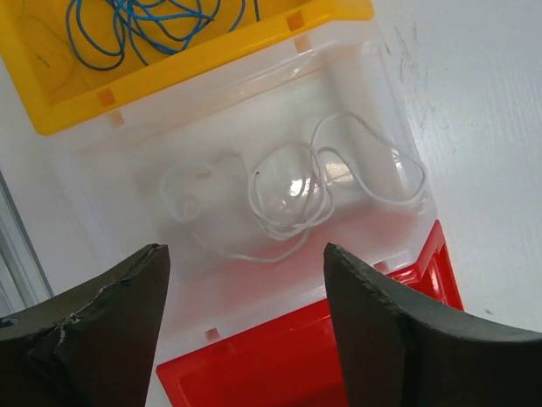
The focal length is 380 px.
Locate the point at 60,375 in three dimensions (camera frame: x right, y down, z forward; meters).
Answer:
(-0.037, 0.030, 0.063)

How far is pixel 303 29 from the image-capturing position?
0.541ft

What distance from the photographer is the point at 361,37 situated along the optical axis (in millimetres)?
192

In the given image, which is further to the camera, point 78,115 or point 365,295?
point 78,115

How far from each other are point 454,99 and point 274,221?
0.15 m

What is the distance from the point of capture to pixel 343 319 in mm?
120

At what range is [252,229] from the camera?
0.26 metres

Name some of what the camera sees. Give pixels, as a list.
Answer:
- white cable (294, 194)
- blue cable (136, 19)
- clear bin (136, 159)

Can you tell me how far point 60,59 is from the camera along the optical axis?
8.42 inches

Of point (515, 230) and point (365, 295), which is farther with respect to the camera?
point (515, 230)

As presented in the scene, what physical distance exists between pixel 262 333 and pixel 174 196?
108 millimetres

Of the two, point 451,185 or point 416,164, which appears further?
point 451,185

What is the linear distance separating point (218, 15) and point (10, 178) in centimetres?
17.2

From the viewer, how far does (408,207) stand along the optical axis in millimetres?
226

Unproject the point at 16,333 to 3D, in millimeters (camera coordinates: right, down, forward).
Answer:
(-42, 21, 60)

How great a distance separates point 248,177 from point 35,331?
19.3cm

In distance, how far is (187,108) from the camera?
173 millimetres

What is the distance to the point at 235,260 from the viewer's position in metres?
0.26
